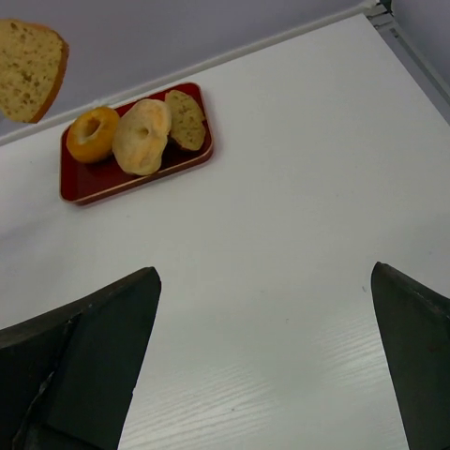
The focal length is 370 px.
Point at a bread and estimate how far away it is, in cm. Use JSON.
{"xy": [20, 56], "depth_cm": 40.1}
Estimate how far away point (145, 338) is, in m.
0.135
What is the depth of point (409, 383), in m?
0.106
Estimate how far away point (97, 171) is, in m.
0.551
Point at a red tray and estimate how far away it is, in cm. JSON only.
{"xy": [86, 183], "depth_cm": 54.3}
